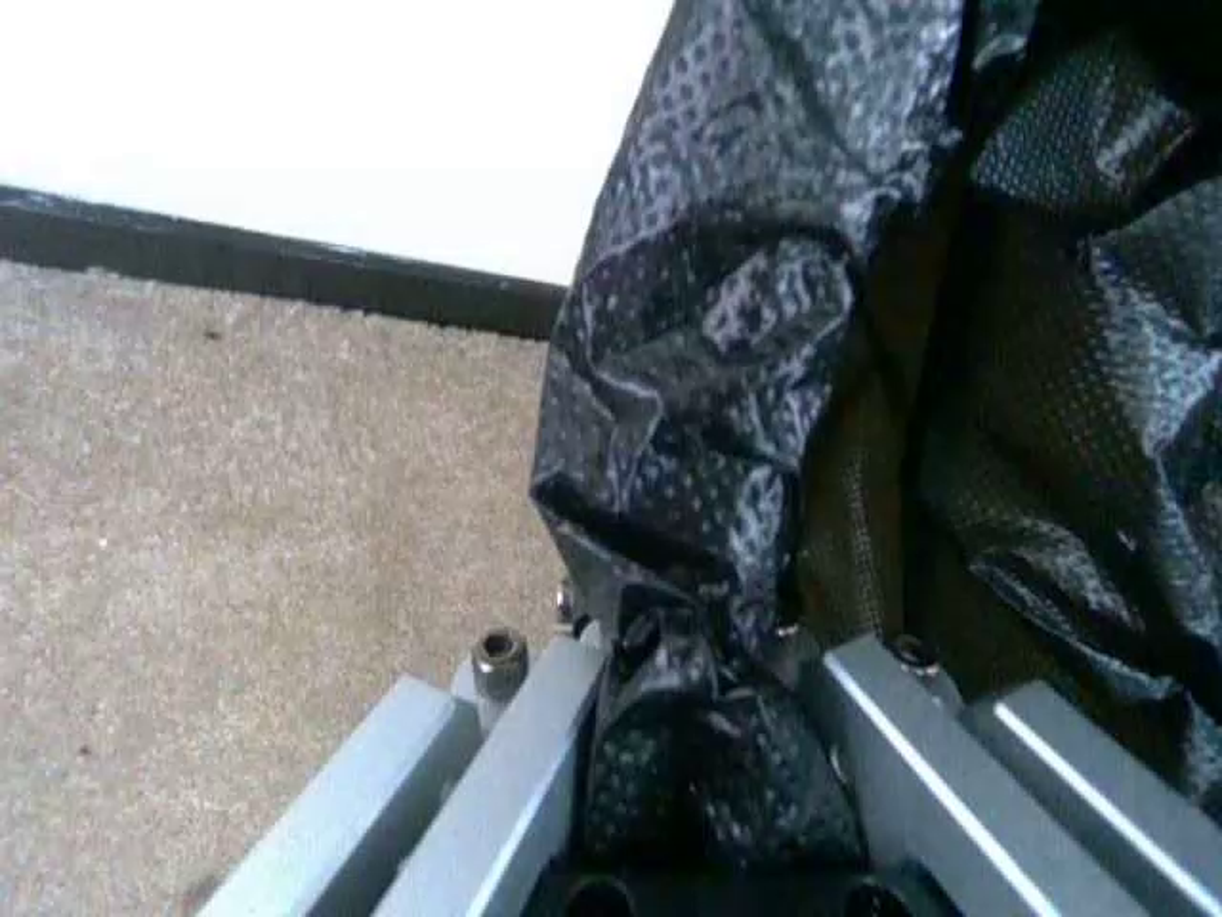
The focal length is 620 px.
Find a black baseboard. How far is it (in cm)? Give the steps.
Location: (268, 258)
Edges: (272, 294), (282, 238)
Size in the image = √((282 - 272)² + (294 - 238)²) = 57 px
Real size ≈ 4.1 cm
Distance from the camera = focal length × real size / size in the image = 620 × 4.1 / 57 = 44.6 cm
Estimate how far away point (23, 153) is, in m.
0.368
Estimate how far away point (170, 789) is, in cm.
35.6
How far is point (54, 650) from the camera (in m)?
0.360
